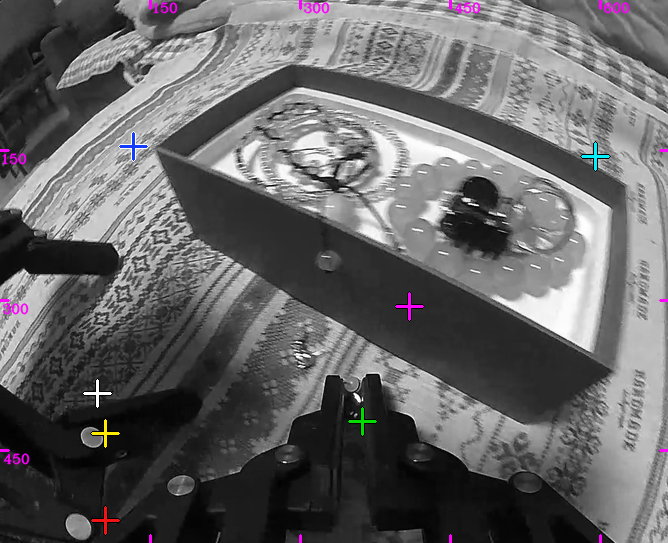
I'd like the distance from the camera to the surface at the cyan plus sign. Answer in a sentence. The range from the camera to the surface at the cyan plus sign is 18.6 cm.
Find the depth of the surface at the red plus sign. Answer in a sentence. The camera sees the surface at the red plus sign at a depth of 9.0 cm.
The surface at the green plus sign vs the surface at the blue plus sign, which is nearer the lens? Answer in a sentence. Comparing the surface at the green plus sign with the surface at the blue plus sign, the nearer to the camera is the surface at the green plus sign.
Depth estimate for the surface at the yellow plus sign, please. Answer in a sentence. In camera coordinates, the surface at the yellow plus sign has a depth of 7.7 cm.
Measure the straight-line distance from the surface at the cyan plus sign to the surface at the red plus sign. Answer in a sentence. The estimated distance from the surface at the red plus sign to the surface at the cyan plus sign is 34.3 cm.
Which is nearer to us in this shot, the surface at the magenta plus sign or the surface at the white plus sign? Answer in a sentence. Looking at the surface at the magenta plus sign and the surface at the white plus sign, the camera sits closer to the surface at the magenta plus sign.
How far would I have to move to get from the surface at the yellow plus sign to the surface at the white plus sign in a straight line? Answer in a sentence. A string stretched from the surface at the yellow plus sign to the surface at the white plus sign would measure 6.2 cm.
